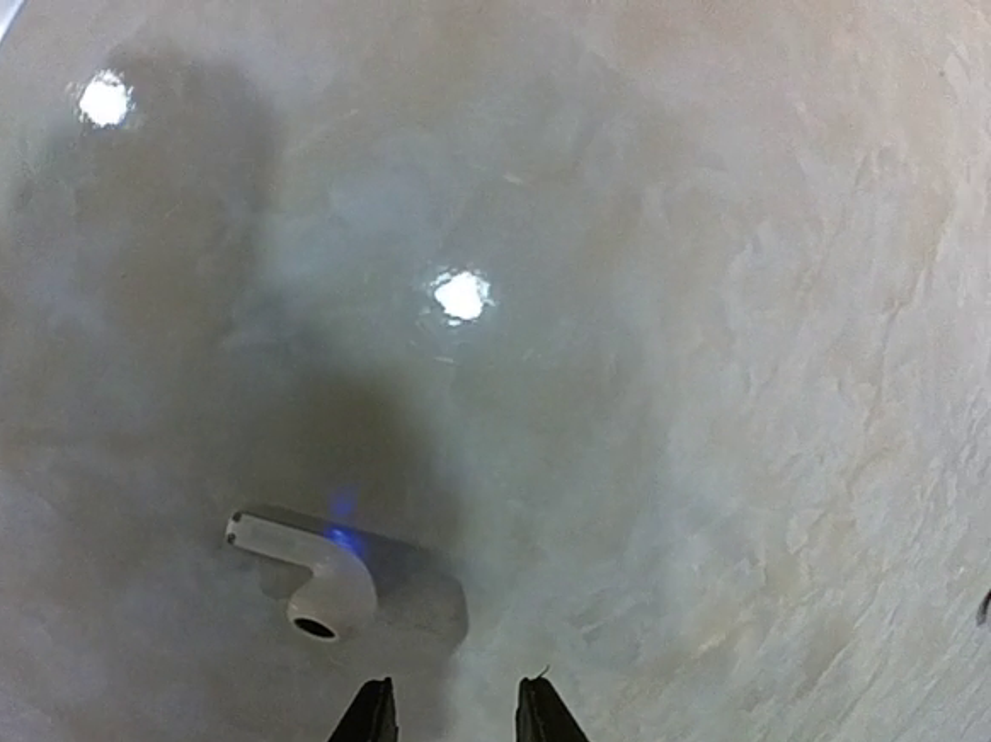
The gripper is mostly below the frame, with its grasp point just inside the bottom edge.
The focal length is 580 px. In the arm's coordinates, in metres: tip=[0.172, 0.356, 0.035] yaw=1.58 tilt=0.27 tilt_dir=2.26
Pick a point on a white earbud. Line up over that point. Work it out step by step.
White earbud: at (334, 605)
Spot straight below the gripper: (428, 625)
Offset right in the image ≈ -0.019 m
Offset up in the image ≈ 0.014 m
Image right, in the arm's axes = (cos(yaw), sin(yaw)) = (cos(1.58), sin(1.58)) = (-0.009, 1.000)
Image up, in the arm's axes = (-sin(yaw), cos(yaw)) = (-1.000, -0.009)
Move = offset right · image right + offset up · image up = -0.019 · (-0.009, 1.000) + 0.014 · (-1.000, -0.009) = (-0.014, -0.019) m
Target = tip + move = (0.172, 0.356) + (-0.014, -0.019) = (0.158, 0.337) m
Length of the move = √((-0.014)² + (-0.019)²) = 0.024 m
Lined up before moving (within 0.02 m)? 0.024 ≥ 0.02, so no
